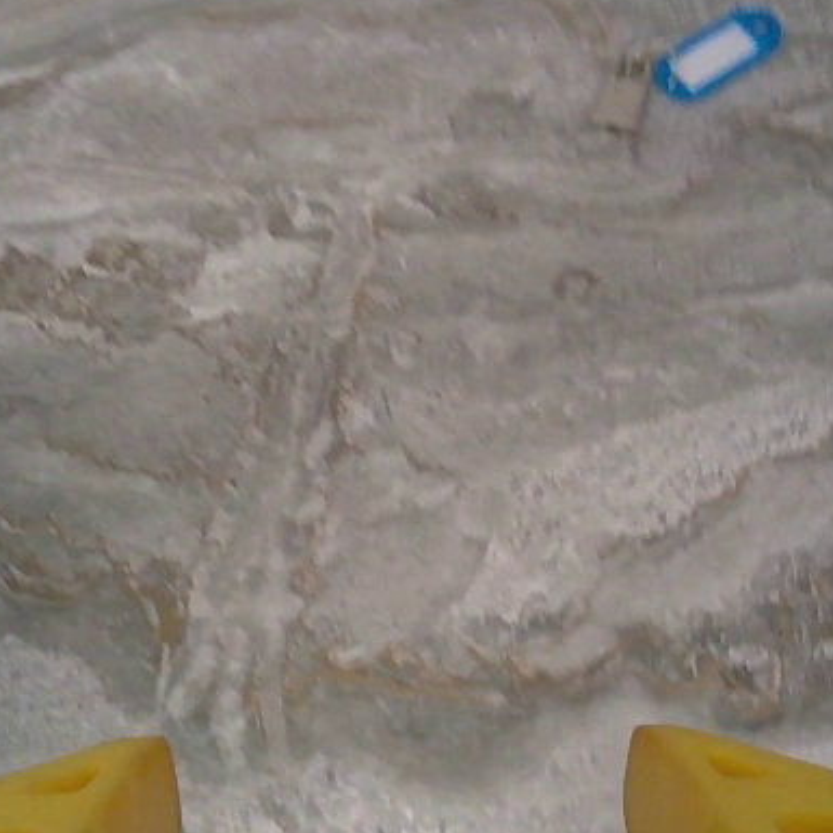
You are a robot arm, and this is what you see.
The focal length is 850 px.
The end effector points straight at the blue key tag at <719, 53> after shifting twelve centimetres right and seven centimetres up.
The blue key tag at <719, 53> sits thirty centimetres from the camera.
